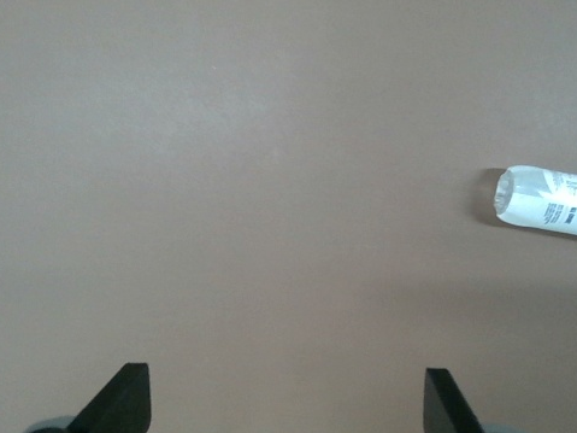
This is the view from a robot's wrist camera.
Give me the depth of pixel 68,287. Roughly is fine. About 69 centimetres.
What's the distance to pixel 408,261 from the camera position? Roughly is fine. Looks like 63 centimetres.
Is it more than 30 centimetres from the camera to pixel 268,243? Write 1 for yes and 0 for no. 1
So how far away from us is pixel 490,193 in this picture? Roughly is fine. About 61 centimetres.
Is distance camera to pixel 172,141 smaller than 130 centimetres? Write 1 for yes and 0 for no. 1
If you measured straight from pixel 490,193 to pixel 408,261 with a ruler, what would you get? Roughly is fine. Best guess: 14 centimetres.
